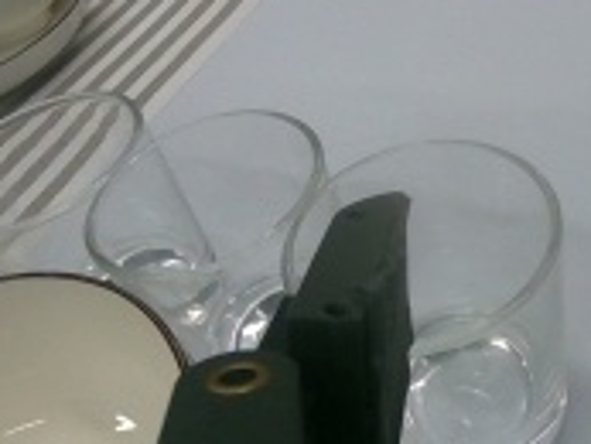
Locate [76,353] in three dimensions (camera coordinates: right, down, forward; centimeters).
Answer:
(-5.3, 3.3, 20.4)

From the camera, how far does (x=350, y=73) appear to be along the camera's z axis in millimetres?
414

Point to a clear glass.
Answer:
[462,302]

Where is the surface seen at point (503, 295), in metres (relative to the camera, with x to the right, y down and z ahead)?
(0.068, 0.024, 0.237)

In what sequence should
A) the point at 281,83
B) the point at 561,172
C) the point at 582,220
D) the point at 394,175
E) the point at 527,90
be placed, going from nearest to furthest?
the point at 394,175
the point at 582,220
the point at 561,172
the point at 527,90
the point at 281,83

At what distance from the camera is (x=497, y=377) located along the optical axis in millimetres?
183

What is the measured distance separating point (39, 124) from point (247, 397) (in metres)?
0.26

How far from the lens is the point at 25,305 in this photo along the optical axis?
20.3 cm

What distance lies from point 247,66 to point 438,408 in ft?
0.98

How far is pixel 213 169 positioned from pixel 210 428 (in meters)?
0.21

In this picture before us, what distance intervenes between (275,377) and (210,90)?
0.39 metres

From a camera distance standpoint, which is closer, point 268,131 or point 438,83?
point 268,131

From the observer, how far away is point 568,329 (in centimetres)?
25.2

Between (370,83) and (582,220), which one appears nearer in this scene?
(582,220)

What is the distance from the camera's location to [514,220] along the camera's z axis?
0.20 metres

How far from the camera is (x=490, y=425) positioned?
19.9cm

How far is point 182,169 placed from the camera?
0.27m

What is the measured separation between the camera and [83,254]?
268 mm
